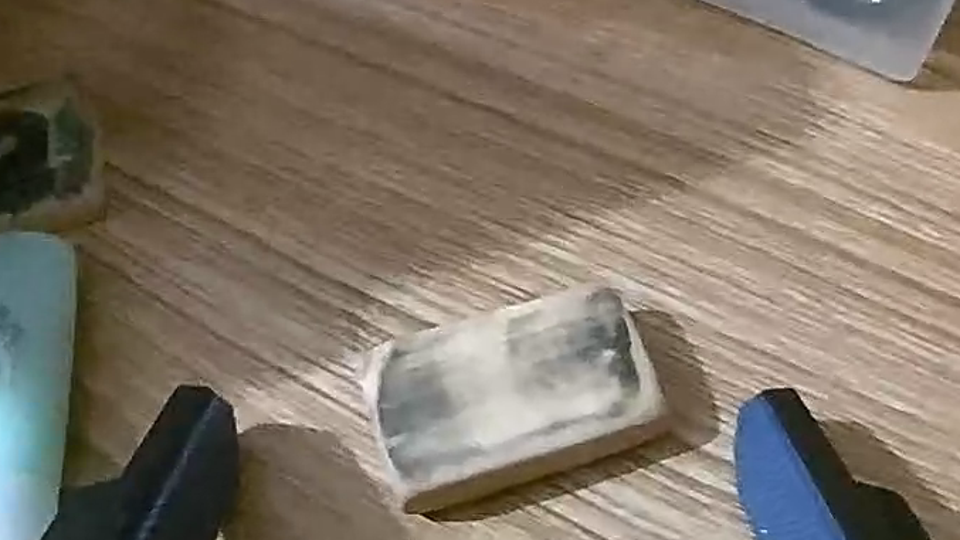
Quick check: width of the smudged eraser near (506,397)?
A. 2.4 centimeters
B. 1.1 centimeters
A.
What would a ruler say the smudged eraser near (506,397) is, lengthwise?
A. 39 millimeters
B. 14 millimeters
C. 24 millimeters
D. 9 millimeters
A.
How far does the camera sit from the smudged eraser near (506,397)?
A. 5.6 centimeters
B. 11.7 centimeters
B.
